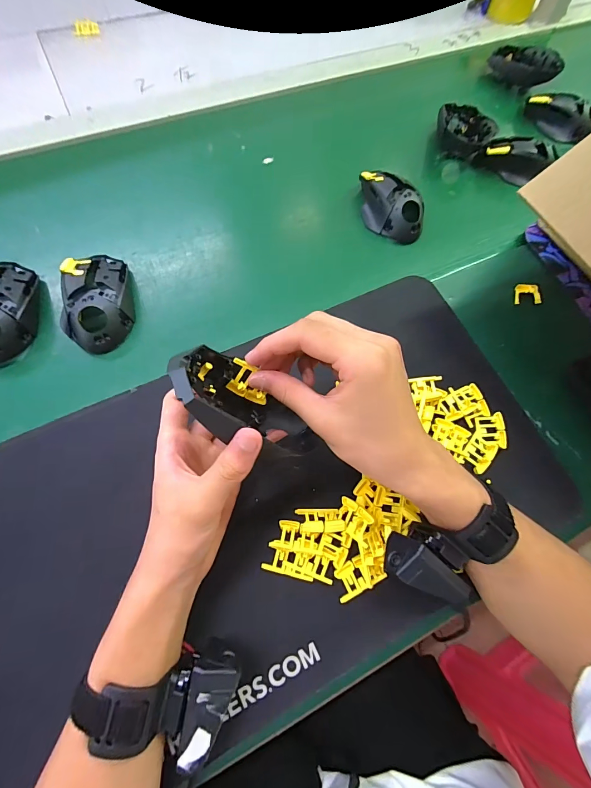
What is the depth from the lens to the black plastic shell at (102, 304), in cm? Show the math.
Opposite edges: (98, 255), (97, 355)
Actual size parallel to the image plane ~ 10.7 cm
Size in pixels = sqrt((98 - 97)**2 + (355 - 255)**2) = 100 px
Focal length ~ 340 px
Distance from the camera = focal length * actual size / size in pixels = 340 * 10.7 / 100 = 36.4 cm
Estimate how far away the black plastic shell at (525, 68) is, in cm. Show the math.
Opposite edges: (486, 66), (563, 69)
Actual size parallel to the image plane ~ 12.7 cm
Size in pixels = sqrt((563 - 486)**2 + (69 - 66)**2) = 77 px
Distance from the camera = focal length * actual size / size in pixels = 340 * 12.7 / 77 = 56.1 cm
